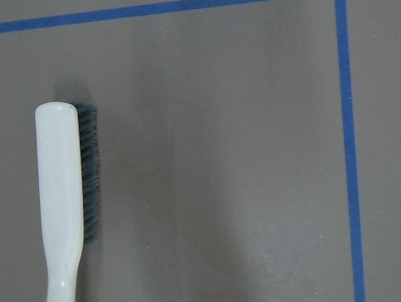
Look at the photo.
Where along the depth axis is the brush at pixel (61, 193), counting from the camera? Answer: About 33 centimetres from the camera.
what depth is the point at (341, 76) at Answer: I'd say 32 centimetres.
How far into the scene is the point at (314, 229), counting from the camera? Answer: 33 centimetres or so.
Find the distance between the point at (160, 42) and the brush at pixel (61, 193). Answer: Looks like 16 centimetres.
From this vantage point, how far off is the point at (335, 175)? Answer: Looks like 32 centimetres.
